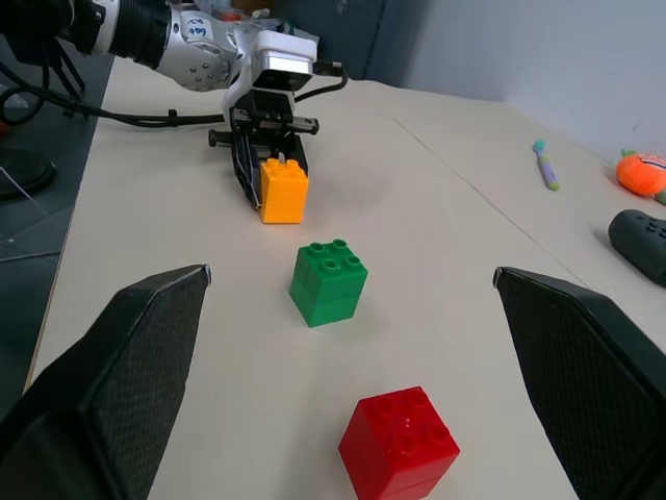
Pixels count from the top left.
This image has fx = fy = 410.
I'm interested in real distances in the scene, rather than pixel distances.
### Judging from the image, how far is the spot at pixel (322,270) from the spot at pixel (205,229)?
113 mm.

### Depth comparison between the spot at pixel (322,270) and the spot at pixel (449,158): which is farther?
The spot at pixel (449,158).

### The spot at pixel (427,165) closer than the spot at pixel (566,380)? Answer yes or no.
No.

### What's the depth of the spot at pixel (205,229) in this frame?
298 mm.

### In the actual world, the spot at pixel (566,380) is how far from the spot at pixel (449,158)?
501 mm.

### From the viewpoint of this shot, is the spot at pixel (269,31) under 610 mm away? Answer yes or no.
Yes.

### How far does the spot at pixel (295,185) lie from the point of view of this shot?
306 mm.

